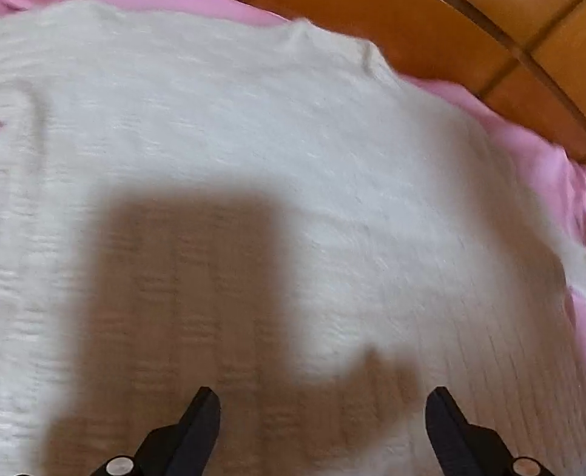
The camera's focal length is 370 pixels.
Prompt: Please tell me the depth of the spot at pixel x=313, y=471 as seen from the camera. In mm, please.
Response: 134 mm

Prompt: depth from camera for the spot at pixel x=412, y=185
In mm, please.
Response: 274 mm

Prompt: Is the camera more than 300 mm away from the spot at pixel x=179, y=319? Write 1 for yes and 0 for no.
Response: 0

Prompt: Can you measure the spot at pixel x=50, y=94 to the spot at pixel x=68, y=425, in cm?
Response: 18.7 cm

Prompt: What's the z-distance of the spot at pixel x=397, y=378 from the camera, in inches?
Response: 7.0 in

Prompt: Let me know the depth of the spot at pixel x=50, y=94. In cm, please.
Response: 18.2 cm

